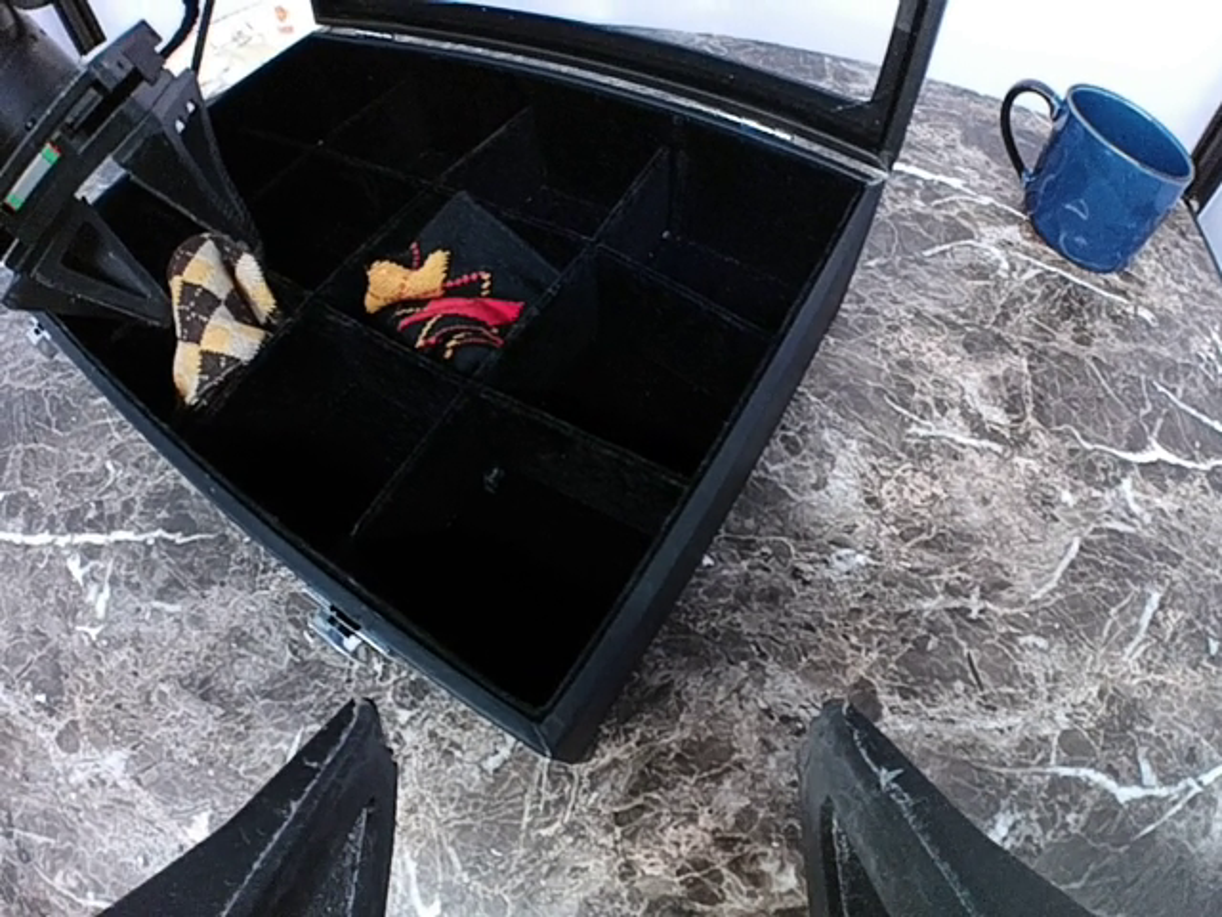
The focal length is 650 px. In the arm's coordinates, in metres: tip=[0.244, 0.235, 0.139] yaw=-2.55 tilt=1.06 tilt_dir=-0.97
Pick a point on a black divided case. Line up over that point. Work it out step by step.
Black divided case: at (506, 520)
Going straight down, the gripper lands at: (608, 824)
Error right in the image ≈ -0.037 m
Error up in the image ≈ 0.110 m
Image right, in the arm's axes = (cos(yaw), sin(yaw)) = (cos(-2.55), sin(-2.55)) = (-0.830, -0.558)
Image up, in the arm's axes = (-sin(yaw), cos(yaw)) = (0.558, -0.830)
Move = error right · image right + error up · image up = -0.037 · (-0.830, -0.558) + 0.110 · (0.558, -0.830) = (0.092, -0.071) m
Goal = tip + move = (0.244, 0.235) + (0.092, -0.071) = (0.336, 0.164) m
Distance to move = √(0.092² + (-0.071)²) = 0.116 m
Lined up to begin with (within 0.02 m)? 0.116 ≥ 0.02, so no
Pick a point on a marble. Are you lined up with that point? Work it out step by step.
Marble: at (969, 543)
Going straight down, the gripper lands at: (608, 824)
Error right in the image ≈ 0.150 m
Error up in the image ≈ 0.094 m
Image right, in the arm's axes = (cos(yaw), sin(yaw)) = (cos(-2.55), sin(-2.55)) = (-0.830, -0.558)
Image up, in the arm's axes = (-sin(yaw), cos(yaw)) = (0.558, -0.830)
Move = error right · image right + error up · image up = 0.150 · (-0.830, -0.558) + 0.094 · (0.558, -0.830) = (-0.072, -0.162) m
Goal = tip + move = (0.244, 0.235) + (-0.072, -0.162) = (0.172, 0.073) m
Distance to move = √((-0.072)² + (-0.162)²) = 0.177 m
Lined up (within 0.02 m)? 0.177 ≥ 0.02, so no
